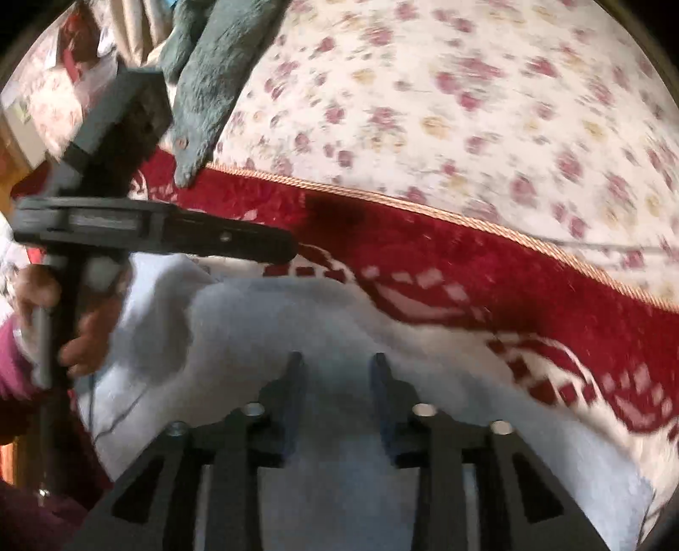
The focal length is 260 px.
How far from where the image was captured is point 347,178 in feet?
0.954

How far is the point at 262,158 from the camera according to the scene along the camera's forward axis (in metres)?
0.346

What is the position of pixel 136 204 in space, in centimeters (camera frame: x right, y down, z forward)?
(-7.4, -2.8, 7.2)

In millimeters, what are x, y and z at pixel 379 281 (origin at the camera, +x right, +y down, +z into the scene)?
(37, 6, 242)

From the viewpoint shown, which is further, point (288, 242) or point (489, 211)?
point (489, 211)

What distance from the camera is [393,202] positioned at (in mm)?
268

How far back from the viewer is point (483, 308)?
20.1cm

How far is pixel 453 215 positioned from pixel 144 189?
2.009 ft

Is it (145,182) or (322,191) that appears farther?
(145,182)

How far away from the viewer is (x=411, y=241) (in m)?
0.259

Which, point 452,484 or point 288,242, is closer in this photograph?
point 452,484

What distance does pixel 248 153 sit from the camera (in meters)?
0.359

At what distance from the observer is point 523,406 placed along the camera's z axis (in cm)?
9.1

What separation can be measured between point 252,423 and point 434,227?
23.9 cm

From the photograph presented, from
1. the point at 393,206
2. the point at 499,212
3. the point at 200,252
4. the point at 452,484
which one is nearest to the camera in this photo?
the point at 452,484

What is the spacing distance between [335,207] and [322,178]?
0.141 feet

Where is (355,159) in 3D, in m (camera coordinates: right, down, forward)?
(0.018, -0.132, 0.276)

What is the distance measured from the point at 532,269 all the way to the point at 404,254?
0.431 feet

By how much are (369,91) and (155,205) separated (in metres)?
0.262

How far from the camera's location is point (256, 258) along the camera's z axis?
118mm

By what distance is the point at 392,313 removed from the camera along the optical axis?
21.3 cm

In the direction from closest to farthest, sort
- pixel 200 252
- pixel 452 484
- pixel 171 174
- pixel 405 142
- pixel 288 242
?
1. pixel 452 484
2. pixel 200 252
3. pixel 288 242
4. pixel 405 142
5. pixel 171 174

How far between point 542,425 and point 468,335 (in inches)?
4.08
